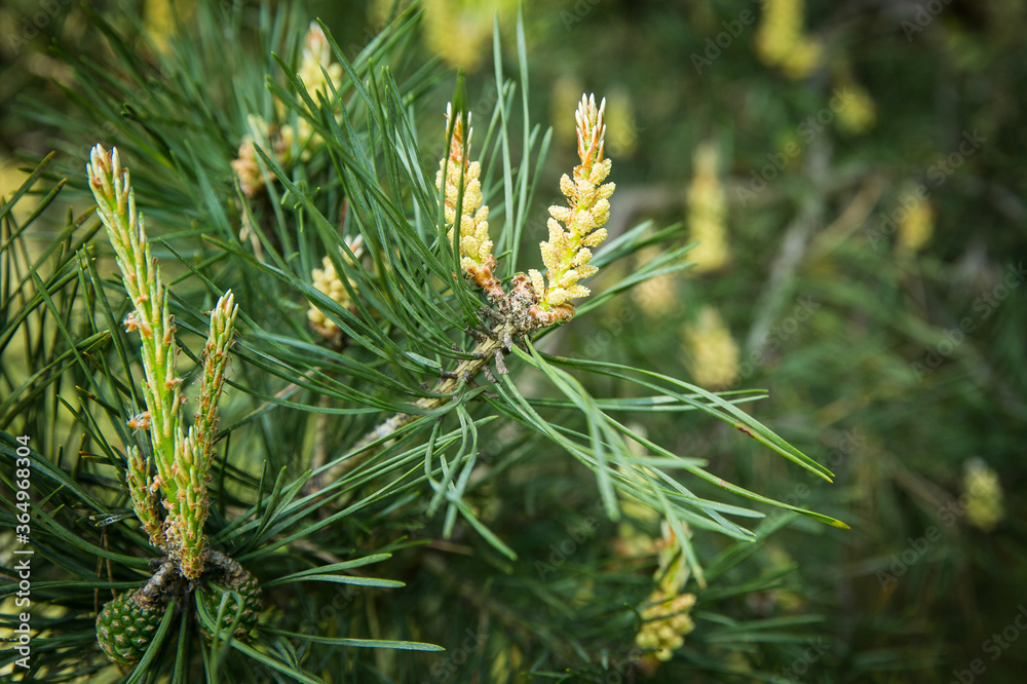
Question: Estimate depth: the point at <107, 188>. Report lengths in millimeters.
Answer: 202 mm

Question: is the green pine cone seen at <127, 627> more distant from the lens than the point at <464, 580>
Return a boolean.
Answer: False

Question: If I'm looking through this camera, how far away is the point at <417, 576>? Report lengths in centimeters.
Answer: 33.8 cm

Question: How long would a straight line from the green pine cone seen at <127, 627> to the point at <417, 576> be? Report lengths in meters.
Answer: 0.132 m

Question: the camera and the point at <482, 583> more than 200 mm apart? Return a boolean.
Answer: True

